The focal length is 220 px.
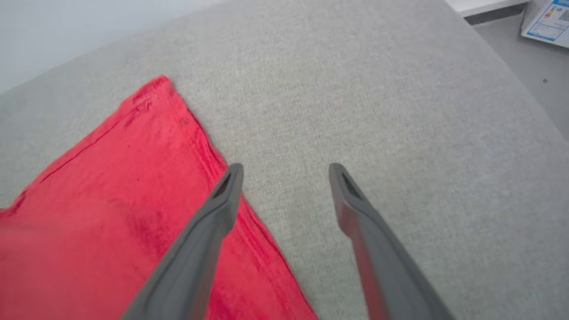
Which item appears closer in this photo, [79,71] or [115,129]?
[115,129]

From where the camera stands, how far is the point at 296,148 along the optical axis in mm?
191

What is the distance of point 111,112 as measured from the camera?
0.257 meters

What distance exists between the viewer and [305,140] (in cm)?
19.3

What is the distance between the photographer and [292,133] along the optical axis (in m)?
0.198

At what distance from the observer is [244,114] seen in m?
0.215

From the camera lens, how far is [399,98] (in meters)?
0.194

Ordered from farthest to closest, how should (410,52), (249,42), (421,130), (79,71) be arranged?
(79,71) > (249,42) > (410,52) > (421,130)

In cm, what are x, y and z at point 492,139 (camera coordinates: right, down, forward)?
(16.4, -1.5, 16.5)

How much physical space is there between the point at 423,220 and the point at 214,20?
35.2 cm

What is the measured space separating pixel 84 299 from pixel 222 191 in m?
0.195

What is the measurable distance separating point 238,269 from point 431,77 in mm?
236

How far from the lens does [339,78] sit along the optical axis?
0.215m

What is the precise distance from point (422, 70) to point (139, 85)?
32.1 cm

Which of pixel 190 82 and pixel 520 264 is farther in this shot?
pixel 190 82

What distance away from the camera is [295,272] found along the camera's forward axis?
0.157m

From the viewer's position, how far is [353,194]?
0.087m

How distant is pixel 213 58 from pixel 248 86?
7.3 cm

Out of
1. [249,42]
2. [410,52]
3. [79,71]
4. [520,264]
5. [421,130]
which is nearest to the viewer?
[520,264]

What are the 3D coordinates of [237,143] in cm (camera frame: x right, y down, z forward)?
(-4.3, -1.3, 20.3)

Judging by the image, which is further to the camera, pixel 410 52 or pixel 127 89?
pixel 127 89

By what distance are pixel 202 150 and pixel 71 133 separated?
19.3cm

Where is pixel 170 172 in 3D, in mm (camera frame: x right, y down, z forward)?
(-106, 13, 201)
